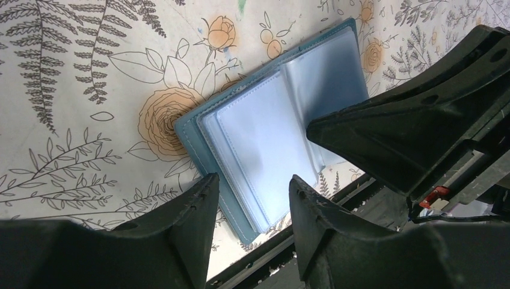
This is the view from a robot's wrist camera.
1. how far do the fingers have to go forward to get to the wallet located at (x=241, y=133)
24mm.
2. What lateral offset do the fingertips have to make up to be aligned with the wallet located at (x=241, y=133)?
7mm left.
